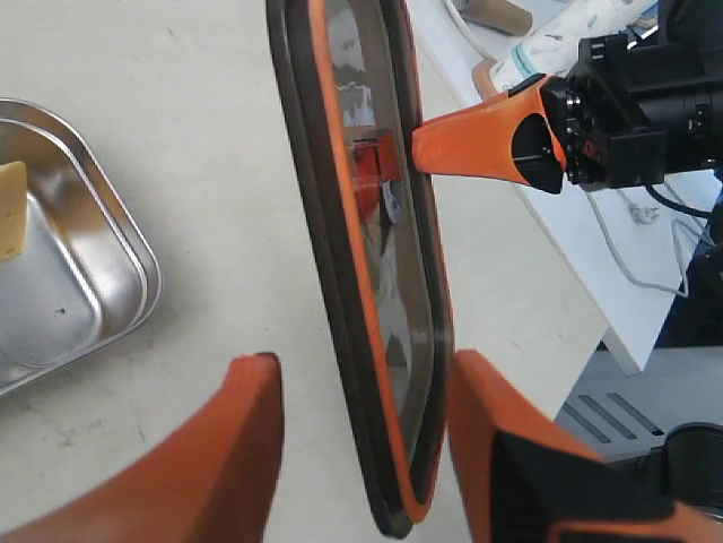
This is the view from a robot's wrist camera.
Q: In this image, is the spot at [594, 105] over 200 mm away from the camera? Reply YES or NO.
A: YES.
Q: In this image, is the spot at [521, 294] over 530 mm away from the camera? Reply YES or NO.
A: YES.
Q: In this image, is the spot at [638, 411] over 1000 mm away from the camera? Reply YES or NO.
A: YES.
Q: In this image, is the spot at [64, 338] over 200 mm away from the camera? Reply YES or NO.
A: YES.
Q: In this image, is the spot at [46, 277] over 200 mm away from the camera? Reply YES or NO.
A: YES.
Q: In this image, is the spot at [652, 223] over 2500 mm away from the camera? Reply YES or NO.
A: NO.
